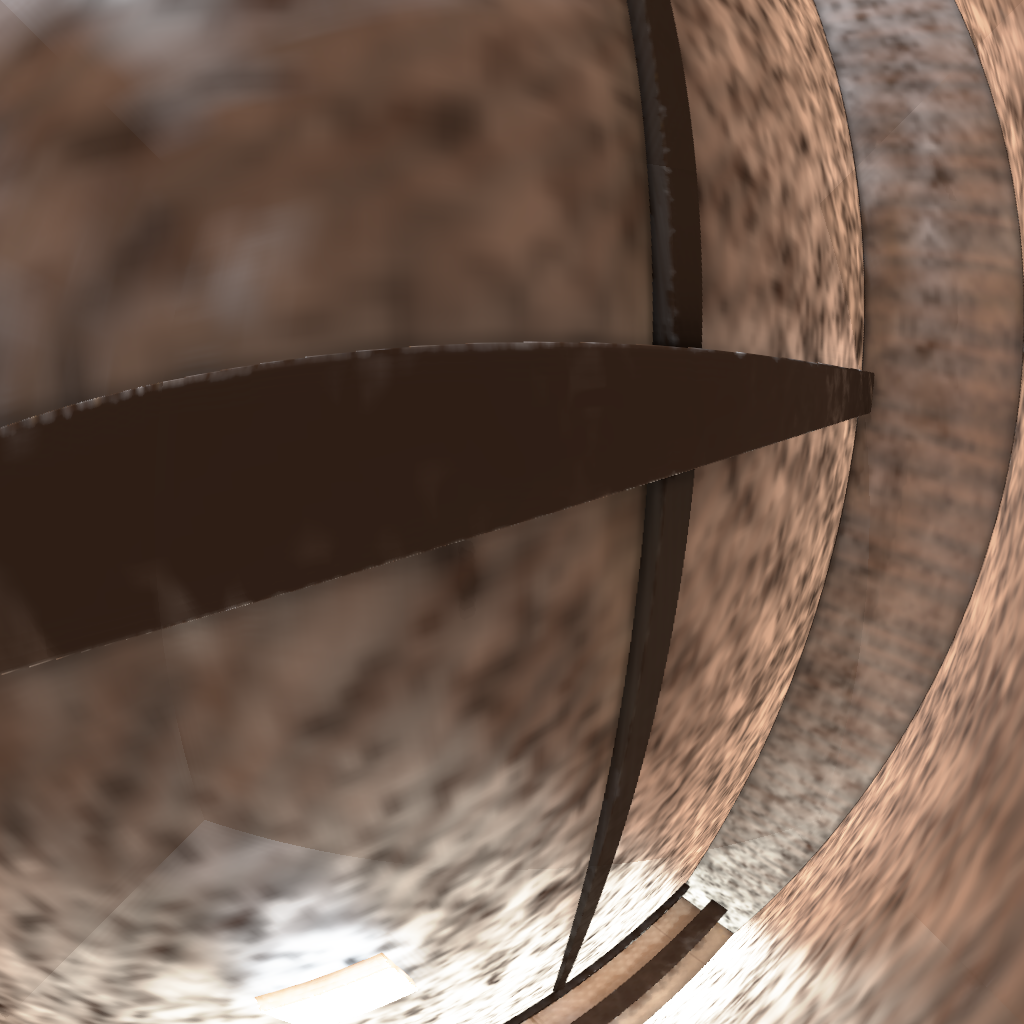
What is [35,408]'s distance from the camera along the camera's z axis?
0.236ft

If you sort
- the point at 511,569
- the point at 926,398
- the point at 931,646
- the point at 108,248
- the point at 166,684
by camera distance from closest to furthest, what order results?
the point at 108,248 → the point at 166,684 → the point at 511,569 → the point at 926,398 → the point at 931,646

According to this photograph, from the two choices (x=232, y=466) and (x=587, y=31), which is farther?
(x=587, y=31)

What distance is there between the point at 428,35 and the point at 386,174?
6.8cm

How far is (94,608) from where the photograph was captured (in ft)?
0.253

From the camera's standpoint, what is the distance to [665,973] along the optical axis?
0.751 metres

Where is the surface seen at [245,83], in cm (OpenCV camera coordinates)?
(-7.9, -12.7, 7.5)

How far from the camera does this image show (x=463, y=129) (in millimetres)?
121

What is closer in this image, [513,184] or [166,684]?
[166,684]

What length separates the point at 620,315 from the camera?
0.189m

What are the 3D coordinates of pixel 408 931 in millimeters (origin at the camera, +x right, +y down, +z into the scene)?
(-78, 318, 235)

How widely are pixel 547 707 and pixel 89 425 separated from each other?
0.240 m

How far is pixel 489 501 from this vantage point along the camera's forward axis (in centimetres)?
14.3

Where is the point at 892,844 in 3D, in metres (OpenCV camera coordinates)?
(0.367, 0.321, 0.242)

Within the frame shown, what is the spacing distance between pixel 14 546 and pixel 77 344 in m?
0.055

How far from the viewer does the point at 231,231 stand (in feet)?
0.306

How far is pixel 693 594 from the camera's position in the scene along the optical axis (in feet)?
1.005

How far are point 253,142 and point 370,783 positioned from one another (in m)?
0.249

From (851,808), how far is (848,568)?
53.6 cm

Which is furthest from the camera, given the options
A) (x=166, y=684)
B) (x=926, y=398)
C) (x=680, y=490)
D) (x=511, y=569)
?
(x=926, y=398)

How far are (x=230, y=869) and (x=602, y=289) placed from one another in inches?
12.57

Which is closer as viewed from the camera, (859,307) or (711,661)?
(711,661)

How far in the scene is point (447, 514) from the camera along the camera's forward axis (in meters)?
0.135
